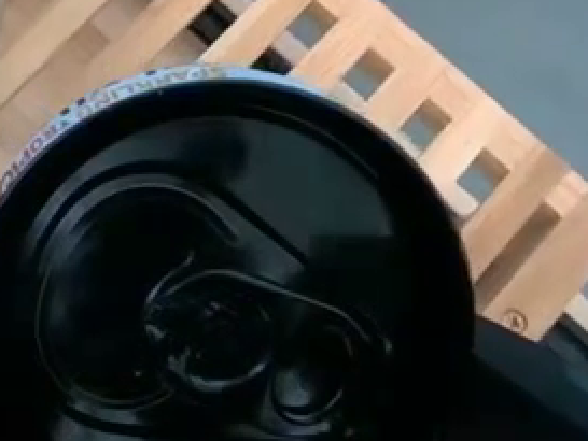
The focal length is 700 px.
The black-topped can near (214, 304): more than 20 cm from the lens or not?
no
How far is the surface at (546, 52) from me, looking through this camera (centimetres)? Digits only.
142.7
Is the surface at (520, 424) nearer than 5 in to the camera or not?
yes
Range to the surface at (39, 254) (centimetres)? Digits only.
7.6
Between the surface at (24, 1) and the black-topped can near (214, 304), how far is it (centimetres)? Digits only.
20.8
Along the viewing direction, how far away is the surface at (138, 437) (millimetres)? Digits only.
82
